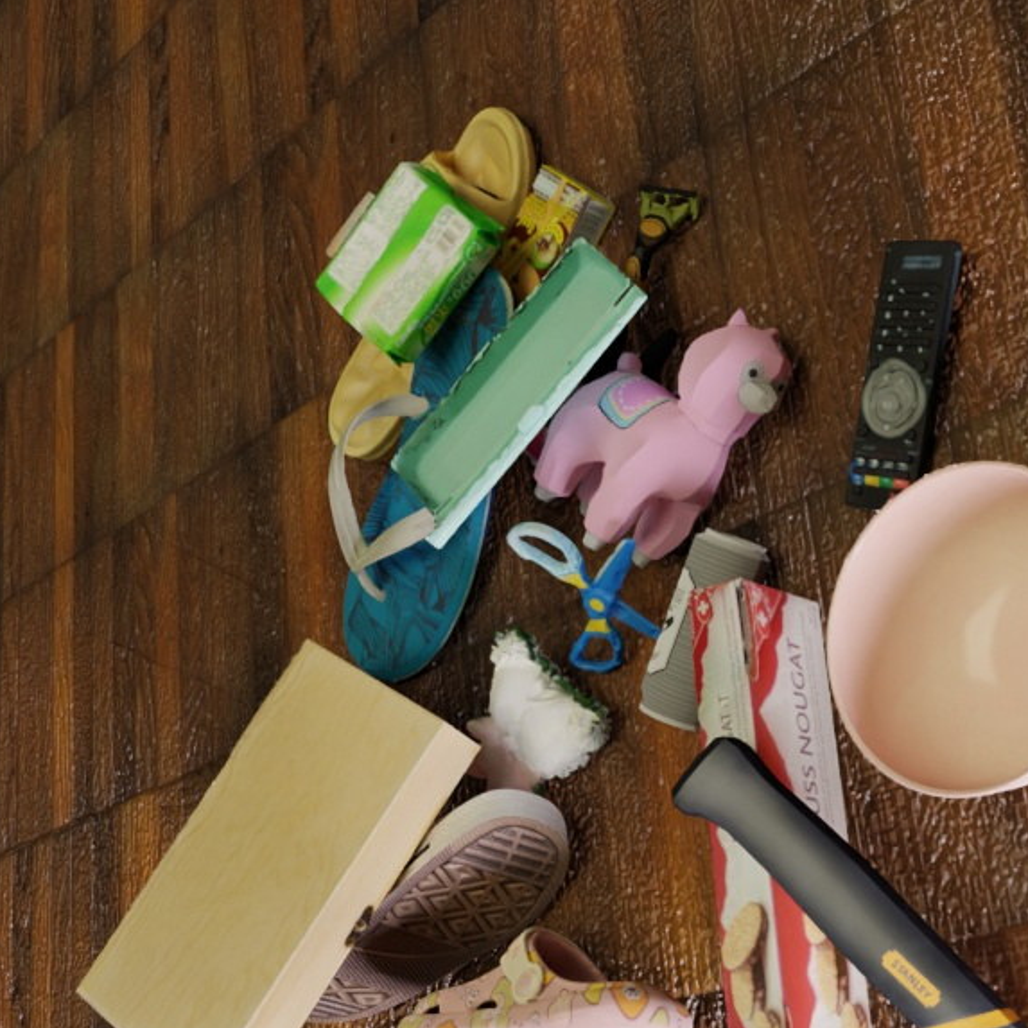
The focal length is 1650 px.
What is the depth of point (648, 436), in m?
0.908
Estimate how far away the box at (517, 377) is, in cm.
97.2
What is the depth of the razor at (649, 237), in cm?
100.1
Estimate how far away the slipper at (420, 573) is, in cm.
108.2
